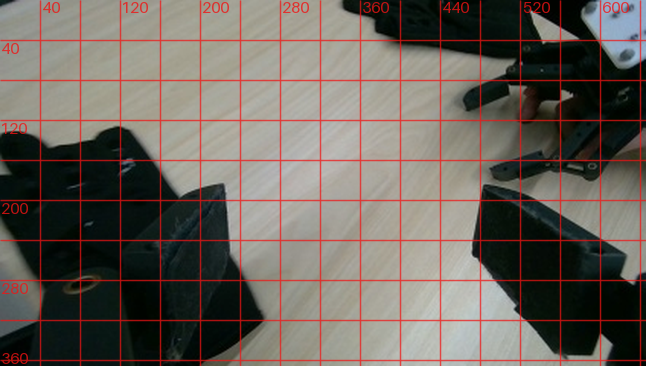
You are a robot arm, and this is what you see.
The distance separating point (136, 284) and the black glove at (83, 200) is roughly 0.201 metres.
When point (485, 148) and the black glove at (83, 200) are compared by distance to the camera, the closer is the black glove at (83, 200).
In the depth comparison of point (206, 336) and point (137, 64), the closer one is point (206, 336).
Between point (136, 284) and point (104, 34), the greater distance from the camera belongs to point (104, 34).
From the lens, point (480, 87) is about 0.307 metres away.
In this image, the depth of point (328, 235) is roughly 0.249 metres.
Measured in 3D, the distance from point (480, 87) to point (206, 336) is 0.303 metres.
